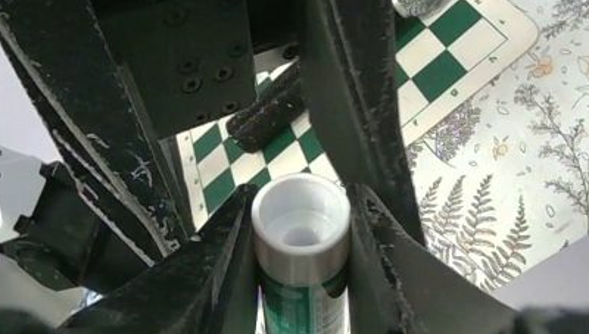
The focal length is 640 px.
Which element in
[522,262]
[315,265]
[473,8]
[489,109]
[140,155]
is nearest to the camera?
[315,265]

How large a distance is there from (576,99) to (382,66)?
11.82 inches

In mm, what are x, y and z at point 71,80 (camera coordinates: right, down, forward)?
(-48, -19, 135)

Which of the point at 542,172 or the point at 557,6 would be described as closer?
the point at 542,172

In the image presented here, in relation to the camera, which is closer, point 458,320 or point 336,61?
point 458,320

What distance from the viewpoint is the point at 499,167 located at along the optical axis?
414mm

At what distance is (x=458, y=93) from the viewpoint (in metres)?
0.467

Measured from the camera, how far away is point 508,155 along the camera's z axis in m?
0.414

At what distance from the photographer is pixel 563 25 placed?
43.6cm

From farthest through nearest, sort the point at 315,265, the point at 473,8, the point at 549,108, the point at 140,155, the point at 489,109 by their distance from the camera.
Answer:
the point at 473,8 → the point at 489,109 → the point at 549,108 → the point at 140,155 → the point at 315,265

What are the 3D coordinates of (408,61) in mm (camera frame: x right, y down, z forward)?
(94, -88, 520)

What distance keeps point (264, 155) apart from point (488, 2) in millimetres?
235

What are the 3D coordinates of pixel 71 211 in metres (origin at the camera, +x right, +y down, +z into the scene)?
(-0.181, 0.035, 0.525)

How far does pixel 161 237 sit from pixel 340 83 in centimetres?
5.9

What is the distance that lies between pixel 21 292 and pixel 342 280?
0.728 meters

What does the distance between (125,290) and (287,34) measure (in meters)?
0.108

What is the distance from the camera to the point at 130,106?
0.142 meters

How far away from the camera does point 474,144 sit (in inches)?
17.14

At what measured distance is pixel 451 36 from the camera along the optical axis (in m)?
0.501

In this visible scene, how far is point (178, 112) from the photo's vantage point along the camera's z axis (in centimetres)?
18.3

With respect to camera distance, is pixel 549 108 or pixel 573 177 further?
pixel 549 108

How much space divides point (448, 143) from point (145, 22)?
330mm

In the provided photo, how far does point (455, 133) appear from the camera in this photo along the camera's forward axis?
0.452 metres
